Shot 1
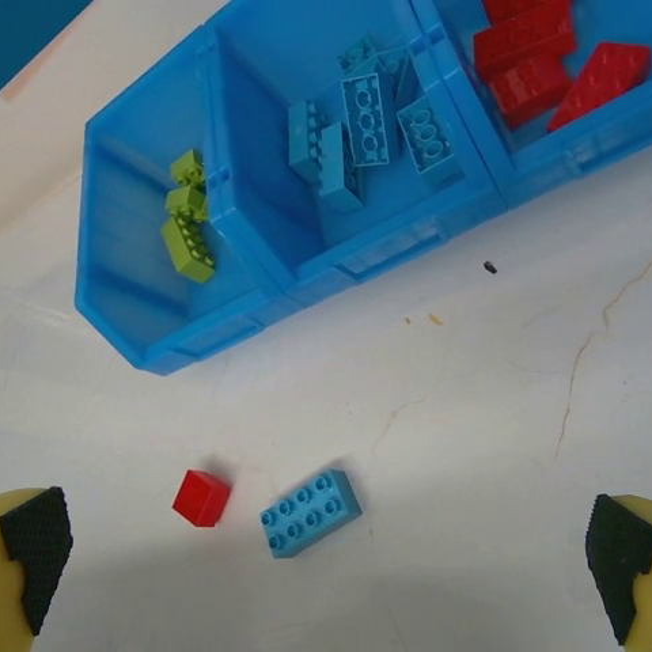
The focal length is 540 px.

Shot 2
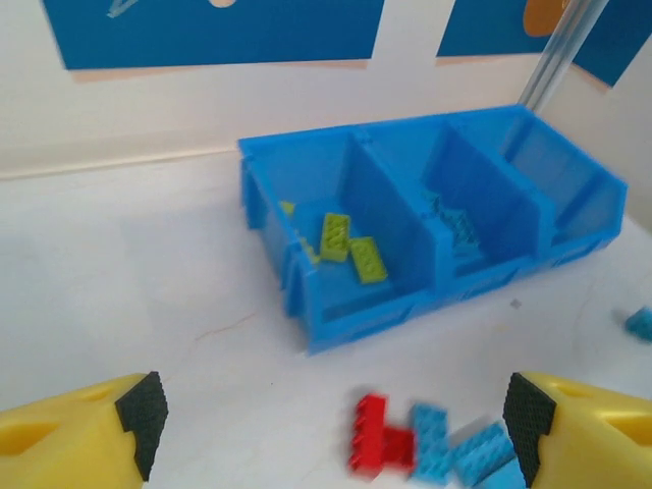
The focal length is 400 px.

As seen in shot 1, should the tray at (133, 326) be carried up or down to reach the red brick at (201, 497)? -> down
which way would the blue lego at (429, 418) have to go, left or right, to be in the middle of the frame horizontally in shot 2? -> left
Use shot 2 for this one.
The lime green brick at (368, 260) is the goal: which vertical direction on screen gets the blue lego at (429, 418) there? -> up
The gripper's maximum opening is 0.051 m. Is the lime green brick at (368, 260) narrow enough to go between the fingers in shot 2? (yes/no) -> yes
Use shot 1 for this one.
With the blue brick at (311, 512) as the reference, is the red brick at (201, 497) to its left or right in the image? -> left
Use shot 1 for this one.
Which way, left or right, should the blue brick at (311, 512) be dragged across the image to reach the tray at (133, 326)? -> left
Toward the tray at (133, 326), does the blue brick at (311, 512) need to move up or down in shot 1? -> up
